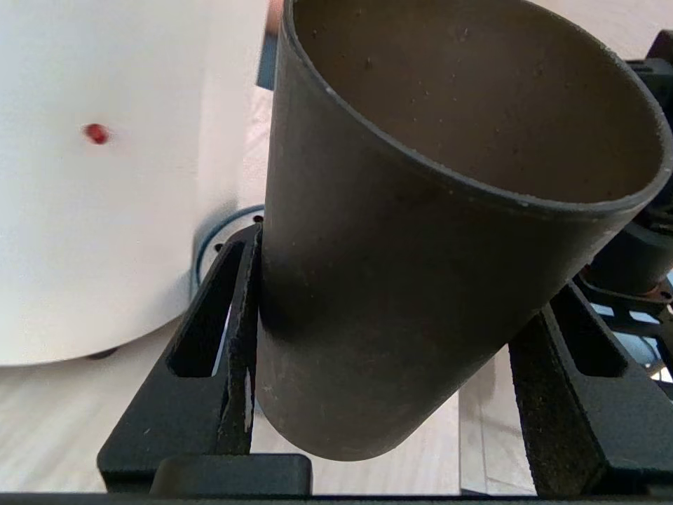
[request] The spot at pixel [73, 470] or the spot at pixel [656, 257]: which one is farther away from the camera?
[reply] spot at pixel [656, 257]
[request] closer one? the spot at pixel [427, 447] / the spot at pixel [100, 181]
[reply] spot at pixel [100, 181]
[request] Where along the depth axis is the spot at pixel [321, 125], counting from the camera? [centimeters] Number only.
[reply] 6.3
